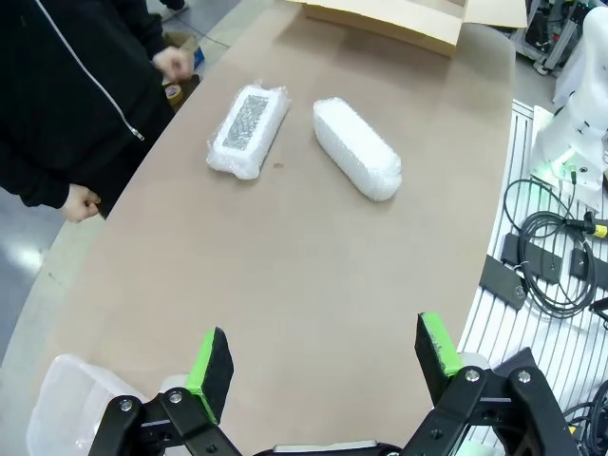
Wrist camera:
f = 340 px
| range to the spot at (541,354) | 54 cm |
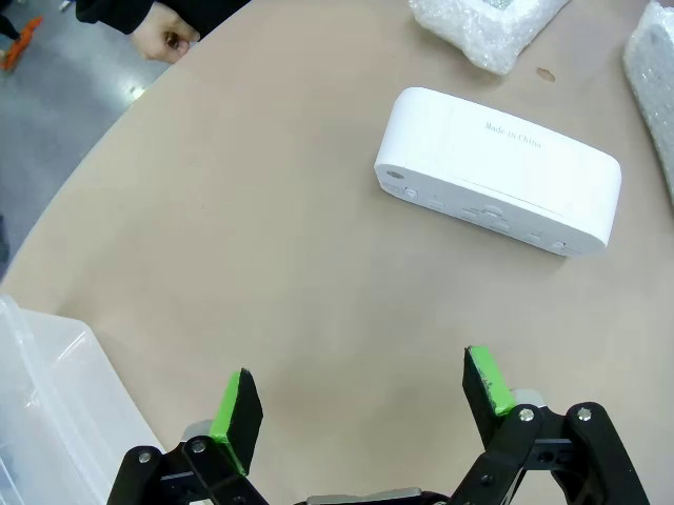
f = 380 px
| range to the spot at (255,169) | 27 cm |
